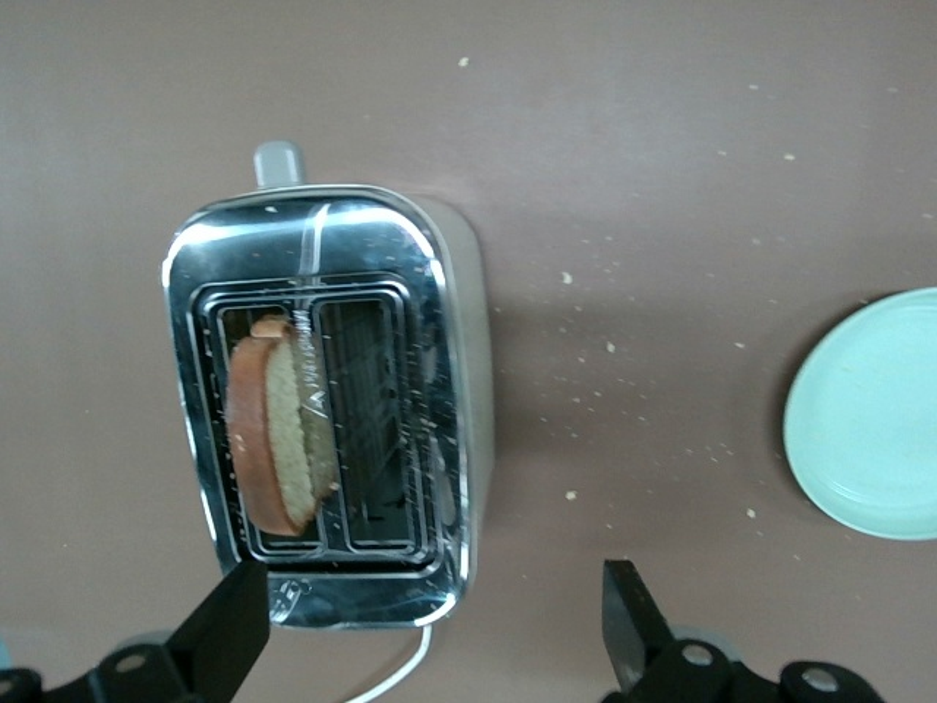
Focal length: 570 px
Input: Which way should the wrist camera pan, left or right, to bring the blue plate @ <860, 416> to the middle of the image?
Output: right
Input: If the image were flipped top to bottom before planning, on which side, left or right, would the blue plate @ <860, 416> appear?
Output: right
